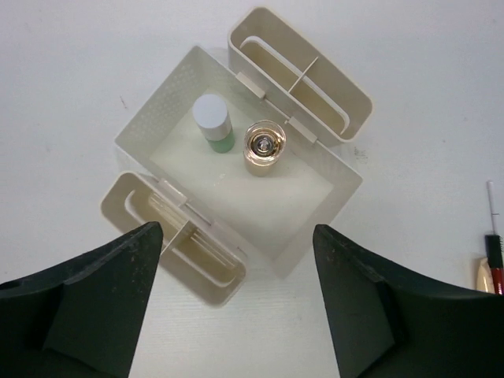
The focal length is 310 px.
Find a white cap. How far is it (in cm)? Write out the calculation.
Location: (210, 114)
Edge pixels: (198, 124), (226, 110)
Span in the image = sqrt((226 - 198)**2 + (124 - 110)**2) = 31 px
Actual span ~ 2.7 cm
Distance from the camera = focal length * actual span / span in the image = 310 * 2.7 / 31 = 27.0 cm
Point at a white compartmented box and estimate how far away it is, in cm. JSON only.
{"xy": [272, 205], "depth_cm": 36.8}
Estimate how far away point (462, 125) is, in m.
0.374
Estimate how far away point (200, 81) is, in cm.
33.6
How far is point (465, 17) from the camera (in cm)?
38.0
